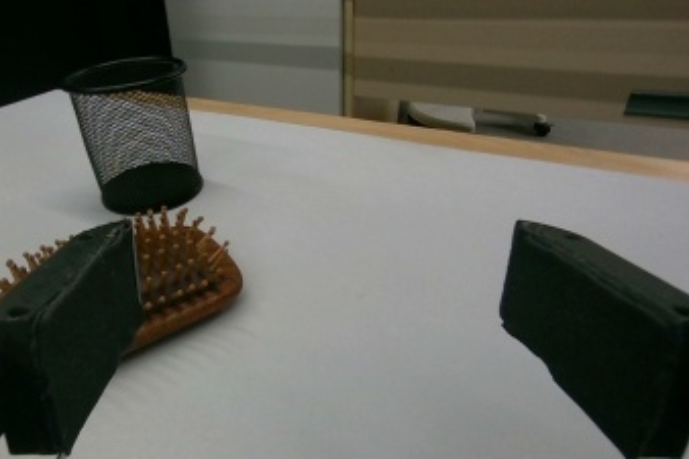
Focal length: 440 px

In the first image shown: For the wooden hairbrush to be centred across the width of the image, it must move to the right.
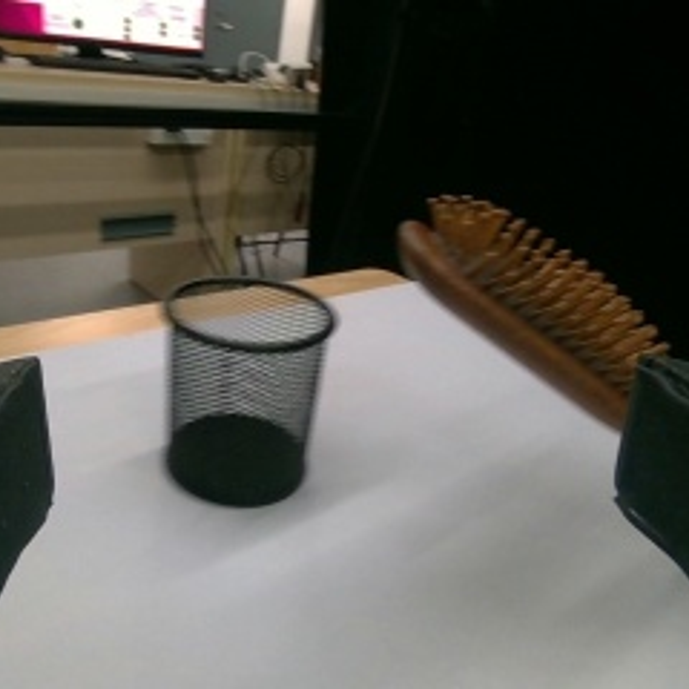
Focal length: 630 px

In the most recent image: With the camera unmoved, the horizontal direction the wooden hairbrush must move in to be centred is left.
